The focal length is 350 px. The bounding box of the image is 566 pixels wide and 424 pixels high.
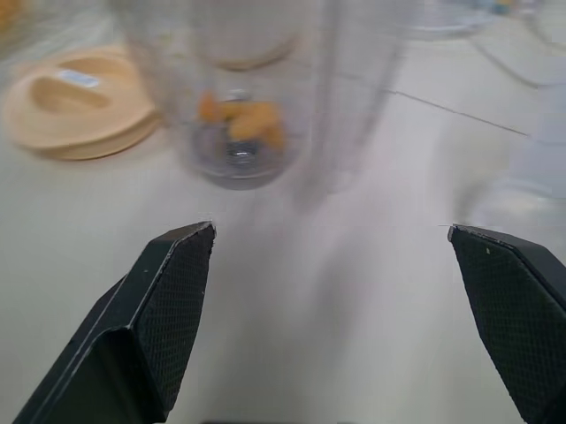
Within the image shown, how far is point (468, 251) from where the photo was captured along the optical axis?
9.1cm

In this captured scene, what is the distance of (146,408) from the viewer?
0.210 ft

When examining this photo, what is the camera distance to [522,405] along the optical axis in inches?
2.71

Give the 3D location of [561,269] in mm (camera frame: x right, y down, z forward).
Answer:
(56, 12, 67)

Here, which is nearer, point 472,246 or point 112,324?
point 112,324

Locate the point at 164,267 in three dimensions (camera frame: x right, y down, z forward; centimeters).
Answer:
(-2.2, 1.1, 6.9)

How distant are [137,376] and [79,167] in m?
0.252

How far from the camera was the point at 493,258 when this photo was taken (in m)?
0.079

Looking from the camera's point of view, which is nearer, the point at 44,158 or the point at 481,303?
the point at 481,303

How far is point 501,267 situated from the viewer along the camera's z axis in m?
0.076

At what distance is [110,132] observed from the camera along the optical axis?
0.911 ft

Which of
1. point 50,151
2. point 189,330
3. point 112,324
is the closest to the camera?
point 112,324

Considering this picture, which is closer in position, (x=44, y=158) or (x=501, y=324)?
(x=501, y=324)

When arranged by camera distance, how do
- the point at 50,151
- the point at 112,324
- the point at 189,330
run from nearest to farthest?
the point at 112,324 < the point at 189,330 < the point at 50,151

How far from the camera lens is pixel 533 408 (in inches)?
2.59

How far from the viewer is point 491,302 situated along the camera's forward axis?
0.080m

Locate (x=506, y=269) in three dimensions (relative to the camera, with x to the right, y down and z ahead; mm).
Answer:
(49, 13, 74)

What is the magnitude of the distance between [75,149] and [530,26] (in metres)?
0.517

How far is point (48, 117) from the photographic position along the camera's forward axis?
28.4cm

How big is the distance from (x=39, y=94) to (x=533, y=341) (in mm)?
366

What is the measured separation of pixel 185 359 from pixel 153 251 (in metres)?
0.025

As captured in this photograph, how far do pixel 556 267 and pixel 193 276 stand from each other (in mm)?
77

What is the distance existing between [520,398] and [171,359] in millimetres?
71
